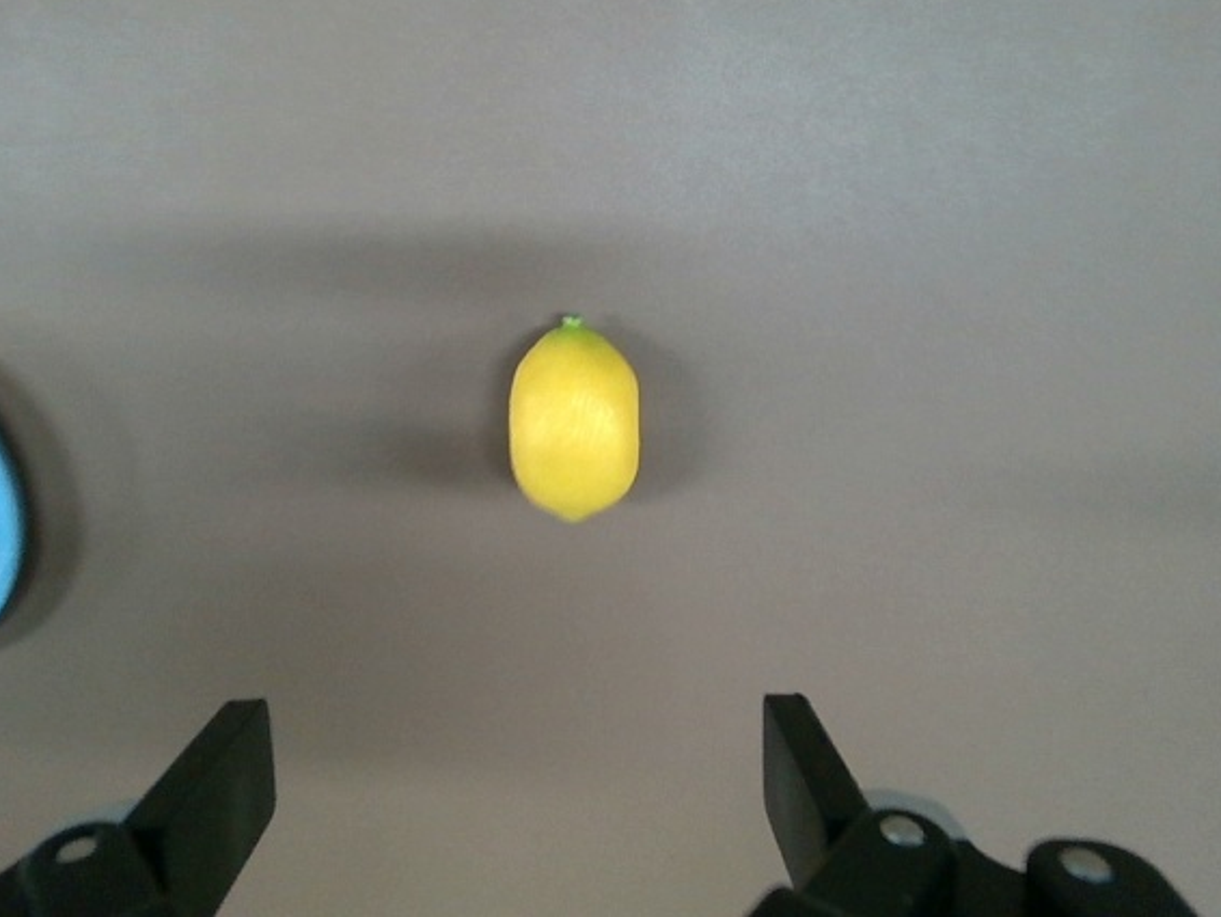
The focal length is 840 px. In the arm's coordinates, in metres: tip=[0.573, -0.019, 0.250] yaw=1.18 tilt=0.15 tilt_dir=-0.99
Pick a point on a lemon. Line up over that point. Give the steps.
Lemon: pixel (572, 408)
Spot straight below the gripper: (584, 429)
Error right in the image ≈ -0.005 m
Error up in the image ≈ 0.009 m
Image right, in the arm's axes = (cos(yaw), sin(yaw)) = (cos(1.18), sin(1.18)) = (0.381, 0.925)
Image up, in the arm's axes = (-sin(yaw), cos(yaw)) = (-0.925, 0.381)
Move = error right · image right + error up · image up = -0.005 · (0.381, 0.925) + 0.009 · (-0.925, 0.381) = (-0.010, -0.001) m
Goal = tip + move = (0.573, -0.019) + (-0.010, -0.001) = (0.563, -0.020) m
Length of the move = √((-0.010)² + (-0.001)²) = 0.010 m
Lined up before the move (within 0.02 m)? 0.010 < 0.02, so yes
